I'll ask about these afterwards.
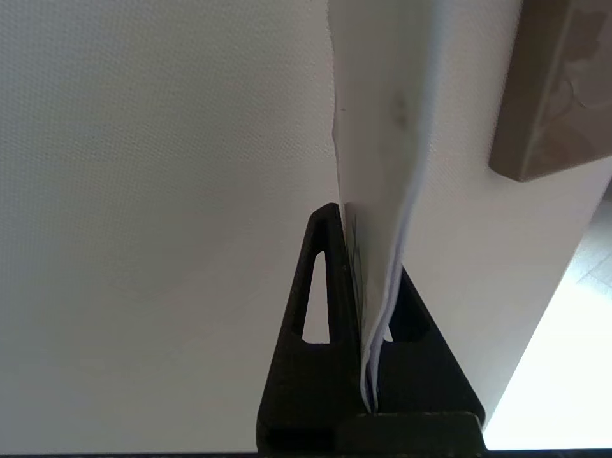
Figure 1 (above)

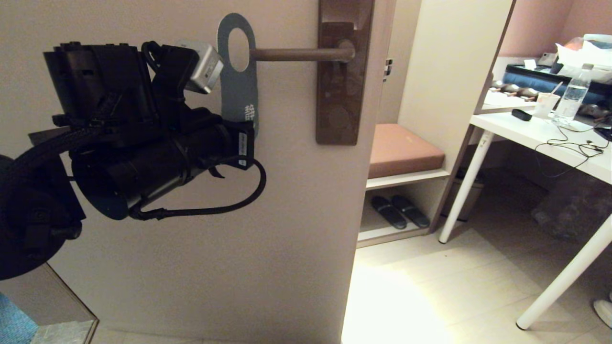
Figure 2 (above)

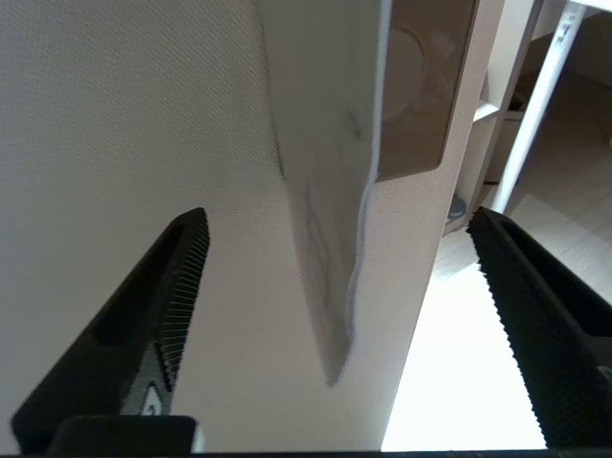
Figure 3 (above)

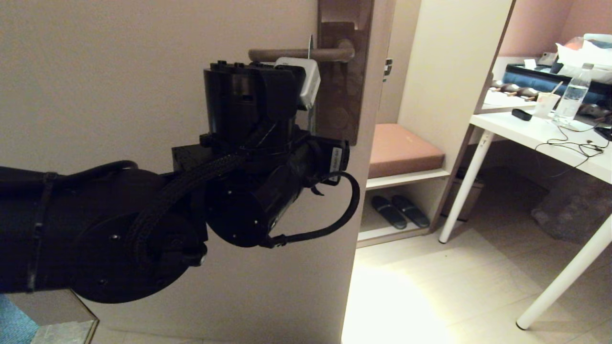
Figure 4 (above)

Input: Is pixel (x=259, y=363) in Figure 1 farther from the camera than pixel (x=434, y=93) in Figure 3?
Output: Yes
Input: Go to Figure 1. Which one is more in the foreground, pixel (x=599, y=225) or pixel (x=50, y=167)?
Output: Pixel (x=50, y=167)
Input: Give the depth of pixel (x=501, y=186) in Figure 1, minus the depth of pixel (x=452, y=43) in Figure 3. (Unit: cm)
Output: 7.1 cm
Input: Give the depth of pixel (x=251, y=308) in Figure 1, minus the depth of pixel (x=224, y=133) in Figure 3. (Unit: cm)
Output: 4.8 cm
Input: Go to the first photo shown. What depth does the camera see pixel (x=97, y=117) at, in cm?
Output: ~13.3 cm
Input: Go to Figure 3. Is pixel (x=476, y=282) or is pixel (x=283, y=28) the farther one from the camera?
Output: Pixel (x=476, y=282)
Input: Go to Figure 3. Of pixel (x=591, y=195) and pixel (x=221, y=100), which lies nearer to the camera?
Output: Pixel (x=221, y=100)
